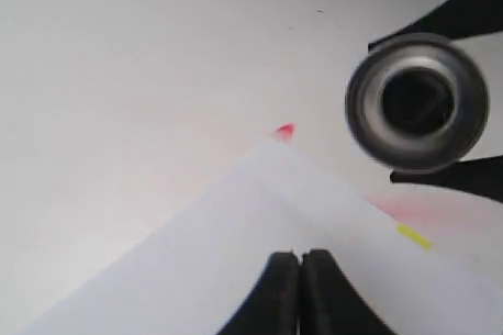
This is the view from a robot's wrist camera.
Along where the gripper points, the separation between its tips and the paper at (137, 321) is 163 mm.
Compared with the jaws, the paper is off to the left.
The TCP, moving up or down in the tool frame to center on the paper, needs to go 122 mm down.
